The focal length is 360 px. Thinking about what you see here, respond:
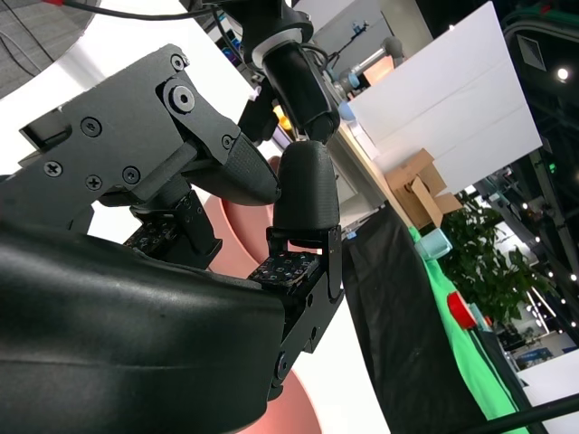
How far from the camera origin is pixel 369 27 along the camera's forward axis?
3.63m

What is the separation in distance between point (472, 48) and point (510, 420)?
5.701 feet

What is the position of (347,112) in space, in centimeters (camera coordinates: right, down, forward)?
(29.5, -56.6, 189.0)

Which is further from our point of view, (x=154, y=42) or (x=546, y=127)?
(x=546, y=127)

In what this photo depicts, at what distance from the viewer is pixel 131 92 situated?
0.252 feet

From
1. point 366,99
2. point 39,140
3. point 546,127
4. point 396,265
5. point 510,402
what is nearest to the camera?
point 39,140

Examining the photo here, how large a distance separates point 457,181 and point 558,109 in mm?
2396

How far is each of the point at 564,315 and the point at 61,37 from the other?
5275mm

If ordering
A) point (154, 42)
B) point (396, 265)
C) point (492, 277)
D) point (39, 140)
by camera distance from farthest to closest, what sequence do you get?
point (492, 277) > point (396, 265) > point (154, 42) > point (39, 140)

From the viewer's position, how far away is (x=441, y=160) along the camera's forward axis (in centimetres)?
215.5

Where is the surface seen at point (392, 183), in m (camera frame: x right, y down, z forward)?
(0.587, -0.213, 2.094)

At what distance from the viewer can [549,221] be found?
4.29 meters

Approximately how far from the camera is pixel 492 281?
10.988 feet

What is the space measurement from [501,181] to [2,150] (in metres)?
4.74

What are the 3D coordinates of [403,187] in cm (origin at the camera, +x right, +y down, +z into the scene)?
(63.6, -18.3, 204.7)

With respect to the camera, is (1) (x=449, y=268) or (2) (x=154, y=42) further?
(1) (x=449, y=268)

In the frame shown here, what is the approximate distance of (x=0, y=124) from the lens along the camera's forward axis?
0.24 metres

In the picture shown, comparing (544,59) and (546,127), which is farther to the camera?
(546,127)

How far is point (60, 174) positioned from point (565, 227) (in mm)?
5373

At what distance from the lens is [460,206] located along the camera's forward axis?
2223 mm

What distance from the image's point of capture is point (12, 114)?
25.1 centimetres

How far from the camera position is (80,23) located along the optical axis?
1.66 meters

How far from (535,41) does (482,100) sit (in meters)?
2.13
